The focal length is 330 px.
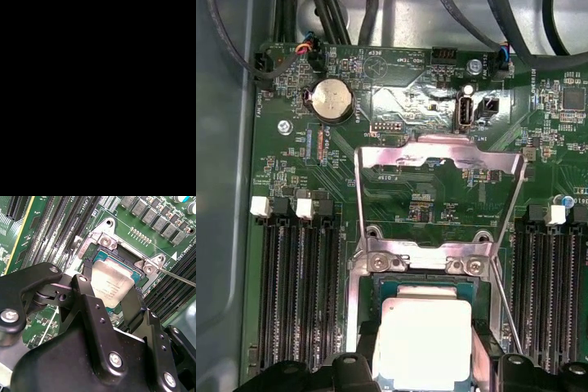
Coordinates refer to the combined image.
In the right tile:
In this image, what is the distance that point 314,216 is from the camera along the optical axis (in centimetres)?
15.5

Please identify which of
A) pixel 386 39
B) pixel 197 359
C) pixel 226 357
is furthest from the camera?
pixel 386 39

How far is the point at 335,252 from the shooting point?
16.1 centimetres

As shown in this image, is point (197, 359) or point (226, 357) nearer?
point (197, 359)

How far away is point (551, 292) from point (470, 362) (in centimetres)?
5.2

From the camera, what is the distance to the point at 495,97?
16.3 cm

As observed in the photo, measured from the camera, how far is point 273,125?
166mm

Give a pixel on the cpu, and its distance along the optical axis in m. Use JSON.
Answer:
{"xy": [419, 331], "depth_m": 0.150}

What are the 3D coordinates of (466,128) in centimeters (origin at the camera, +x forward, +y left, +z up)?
(15.8, -3.7, 3.3)

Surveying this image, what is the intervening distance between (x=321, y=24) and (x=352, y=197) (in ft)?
0.325

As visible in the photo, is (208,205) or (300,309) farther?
(300,309)

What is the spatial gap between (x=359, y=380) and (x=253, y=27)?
0.166 meters

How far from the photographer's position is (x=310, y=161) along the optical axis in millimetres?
165

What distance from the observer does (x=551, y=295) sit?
15.4 centimetres

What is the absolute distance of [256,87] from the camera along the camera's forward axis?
168 millimetres

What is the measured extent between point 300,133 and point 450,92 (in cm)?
7.8

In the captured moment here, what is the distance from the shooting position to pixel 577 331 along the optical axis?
0.499 feet

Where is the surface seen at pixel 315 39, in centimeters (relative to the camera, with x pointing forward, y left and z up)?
(15.1, 3.5, 7.2)
